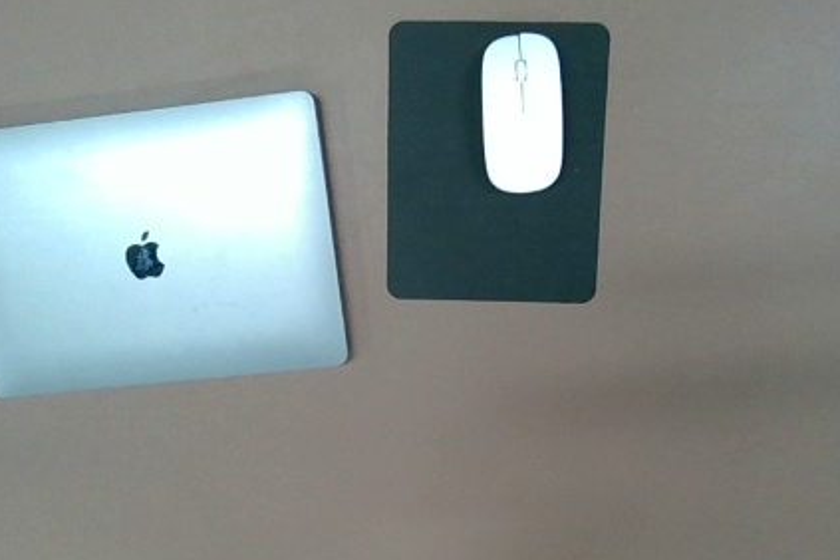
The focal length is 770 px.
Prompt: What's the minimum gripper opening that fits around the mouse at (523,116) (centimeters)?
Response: ~5.8 cm

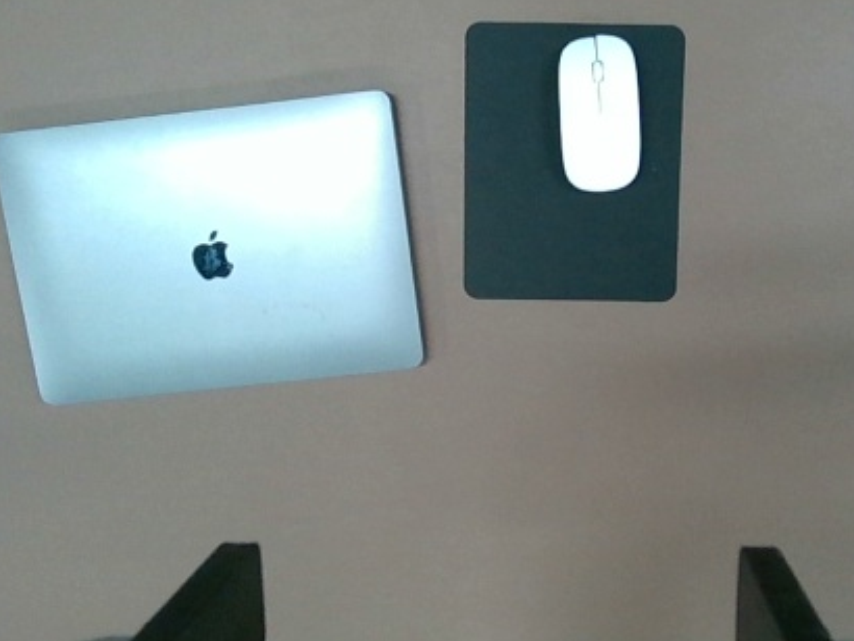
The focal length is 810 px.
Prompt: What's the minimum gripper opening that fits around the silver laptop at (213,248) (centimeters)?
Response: ~21.0 cm

